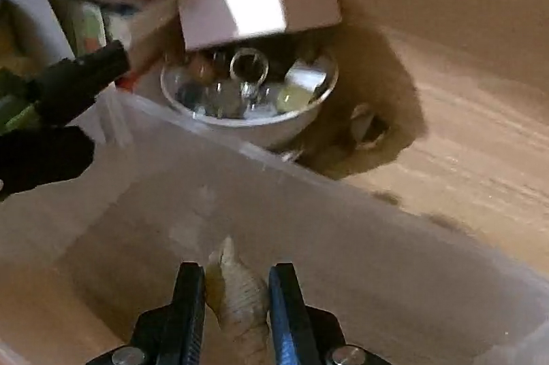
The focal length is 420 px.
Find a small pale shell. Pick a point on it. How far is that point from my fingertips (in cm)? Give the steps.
Where the fingertips would meet: at (235, 290), depth ≈ 12.9 cm
Small pale shell: at (236, 294), depth ≈ 11.3 cm
Ahead = object depth - fingertip depth = 11.3 - 12.9 = -1.6 cm
Right of the fingertips ≈ 0.0 cm
Down from the fingertips ≈ -0.3 cm
Total distance = √(ahead² + right² + down²) = √((-1.6)² + 0.0² + (-0.3)²) = 1.6 cm
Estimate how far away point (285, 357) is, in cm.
8.3
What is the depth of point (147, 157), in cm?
24.4
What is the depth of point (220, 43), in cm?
23.1
